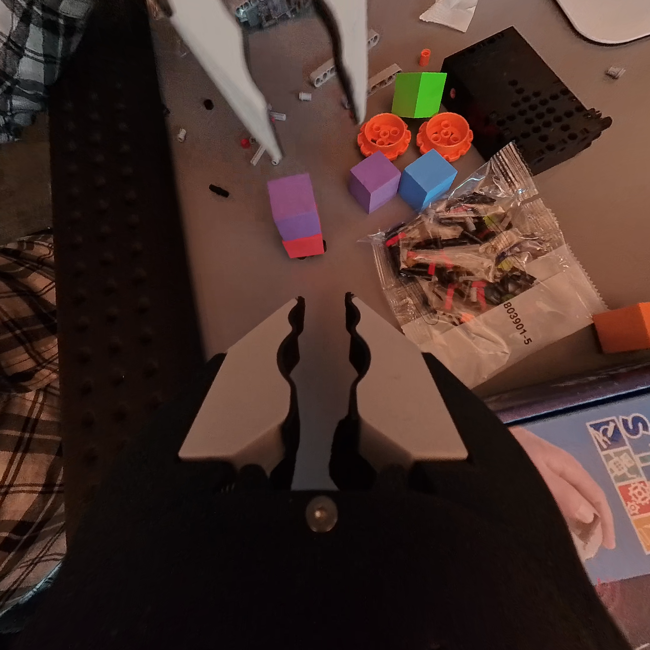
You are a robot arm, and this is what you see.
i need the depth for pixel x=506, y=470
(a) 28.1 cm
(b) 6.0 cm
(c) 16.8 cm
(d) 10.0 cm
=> (b) 6.0 cm
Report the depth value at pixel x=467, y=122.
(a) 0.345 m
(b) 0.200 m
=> (b) 0.200 m
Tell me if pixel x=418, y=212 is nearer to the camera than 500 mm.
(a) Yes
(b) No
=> (a) Yes
